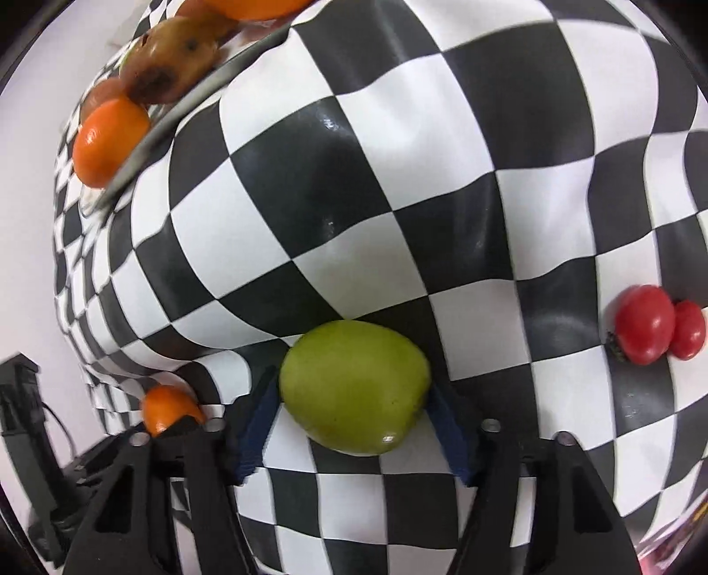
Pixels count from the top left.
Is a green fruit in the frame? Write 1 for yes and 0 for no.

1

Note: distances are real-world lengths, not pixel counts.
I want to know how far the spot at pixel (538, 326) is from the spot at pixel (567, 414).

4.5 cm.

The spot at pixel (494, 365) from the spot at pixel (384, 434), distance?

5.3 cm.

